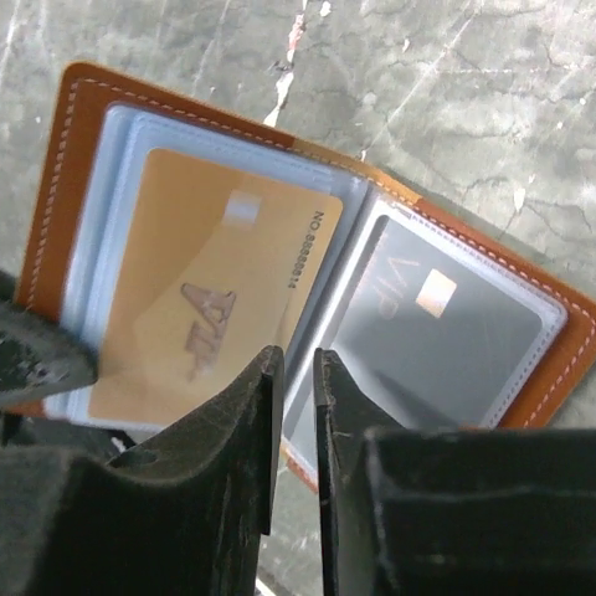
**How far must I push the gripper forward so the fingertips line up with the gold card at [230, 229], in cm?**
2.3 cm.

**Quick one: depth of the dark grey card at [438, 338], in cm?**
14.2 cm.

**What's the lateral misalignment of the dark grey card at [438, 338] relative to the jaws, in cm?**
Right by 3.7 cm.

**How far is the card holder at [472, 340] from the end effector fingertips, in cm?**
4.7 cm.

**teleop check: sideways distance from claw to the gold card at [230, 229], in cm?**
Left by 1.8 cm.

